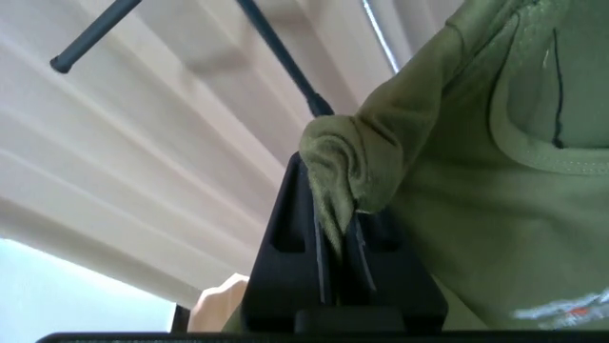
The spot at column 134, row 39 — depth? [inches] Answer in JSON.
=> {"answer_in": 25.5}
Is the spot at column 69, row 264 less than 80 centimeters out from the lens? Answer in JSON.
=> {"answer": false}
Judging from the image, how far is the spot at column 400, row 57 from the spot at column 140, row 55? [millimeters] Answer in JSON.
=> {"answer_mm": 582}
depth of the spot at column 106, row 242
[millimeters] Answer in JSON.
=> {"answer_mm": 1185}
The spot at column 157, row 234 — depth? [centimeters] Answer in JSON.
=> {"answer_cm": 118.1}
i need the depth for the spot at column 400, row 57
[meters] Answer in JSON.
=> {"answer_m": 0.713}
